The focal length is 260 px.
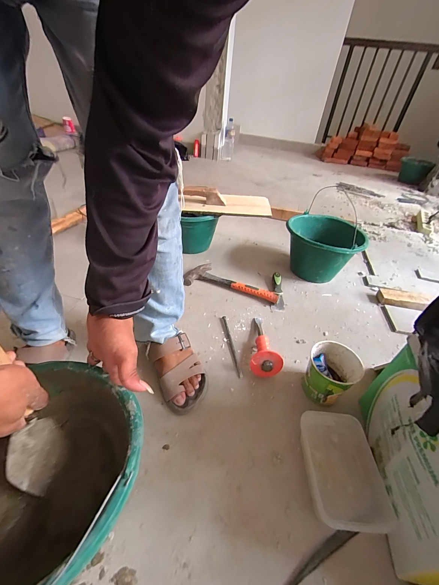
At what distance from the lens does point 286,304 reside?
2.782ft

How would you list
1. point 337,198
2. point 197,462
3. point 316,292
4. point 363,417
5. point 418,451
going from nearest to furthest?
point 418,451
point 197,462
point 363,417
point 316,292
point 337,198

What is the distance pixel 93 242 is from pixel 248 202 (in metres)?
0.803

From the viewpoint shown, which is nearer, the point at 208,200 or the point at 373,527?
the point at 373,527

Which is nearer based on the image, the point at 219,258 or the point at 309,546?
the point at 309,546

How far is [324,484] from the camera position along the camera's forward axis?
0.424 m

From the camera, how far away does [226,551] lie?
0.393m

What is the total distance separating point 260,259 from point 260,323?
1.289 ft

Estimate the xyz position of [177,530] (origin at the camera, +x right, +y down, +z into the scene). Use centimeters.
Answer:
(-6.6, 37.8, 40.7)

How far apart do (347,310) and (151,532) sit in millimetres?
795

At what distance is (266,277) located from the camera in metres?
0.939

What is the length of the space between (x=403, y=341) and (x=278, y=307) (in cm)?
38.2

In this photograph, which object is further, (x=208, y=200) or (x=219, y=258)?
(x=219, y=258)

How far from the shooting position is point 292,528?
0.422m

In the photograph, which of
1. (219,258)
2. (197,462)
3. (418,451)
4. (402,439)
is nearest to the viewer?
(418,451)

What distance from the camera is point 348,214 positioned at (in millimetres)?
1562

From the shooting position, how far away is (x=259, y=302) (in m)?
0.840

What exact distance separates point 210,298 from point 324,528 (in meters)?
0.592

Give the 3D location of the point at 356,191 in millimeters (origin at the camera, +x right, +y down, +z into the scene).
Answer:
(1087, -803, 2037)

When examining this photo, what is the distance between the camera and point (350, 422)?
1.675ft

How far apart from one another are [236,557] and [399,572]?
25.2cm

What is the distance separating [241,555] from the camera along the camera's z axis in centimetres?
39.1

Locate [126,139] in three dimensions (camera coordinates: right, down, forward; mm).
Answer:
(-94, -155, 259)
